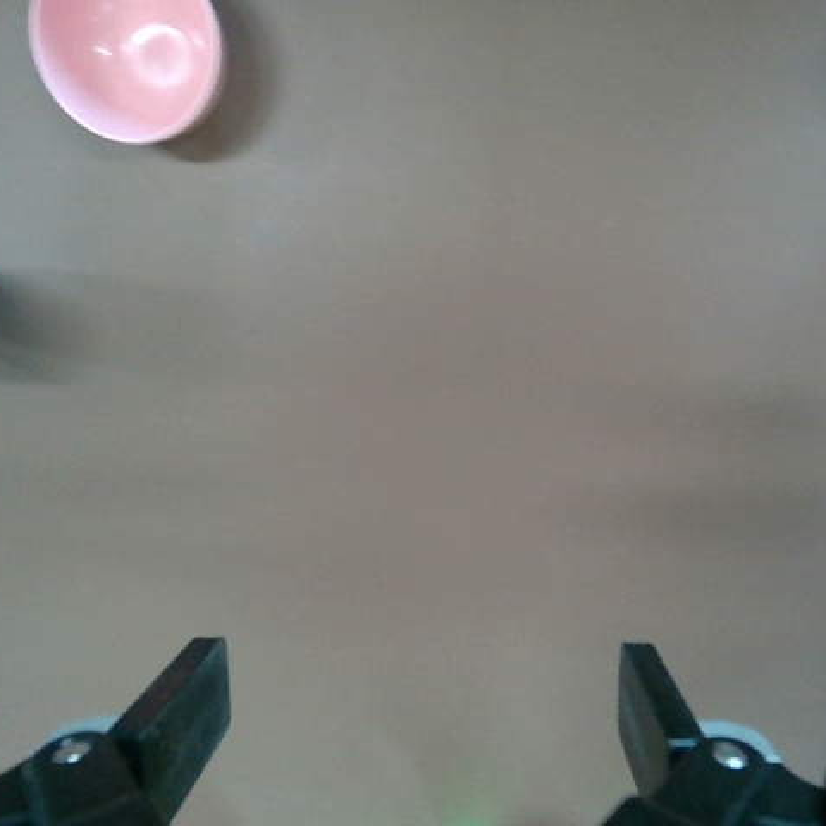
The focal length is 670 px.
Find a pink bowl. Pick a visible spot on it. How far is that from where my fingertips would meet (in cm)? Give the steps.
Where the fingertips would meet: pixel (430, 658), depth: about 16.4 cm
Pink bowl: pixel (126, 67), depth: about 51.3 cm
Forward = object depth - fingertip depth = 51.3 - 16.4 = 34.9 cm
Right of the fingertips: about -25.9 cm
Down from the fingertips: about -33.0 cm
Straight-line distance = sqrt(forward^2 + right^2 + down^2) = sqrt(34.9^2 + (-25.9)^2 + (-33.0)^2) = 54.6 cm
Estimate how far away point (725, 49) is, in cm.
49.7
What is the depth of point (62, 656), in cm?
66.9
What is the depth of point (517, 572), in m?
0.615
